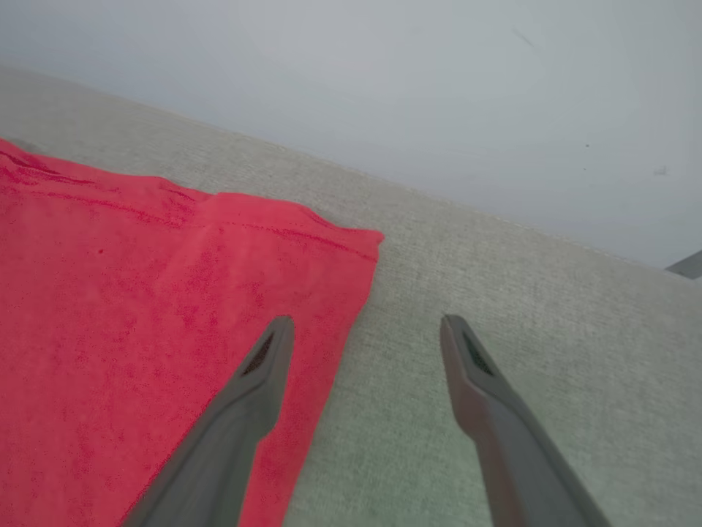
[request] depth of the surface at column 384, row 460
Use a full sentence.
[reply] The depth of the surface at column 384, row 460 is 6.4 inches.
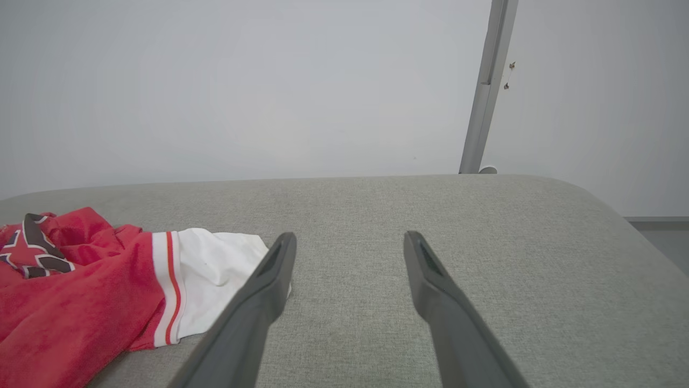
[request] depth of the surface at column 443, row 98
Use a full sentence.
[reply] The depth of the surface at column 443, row 98 is 20.5 inches.
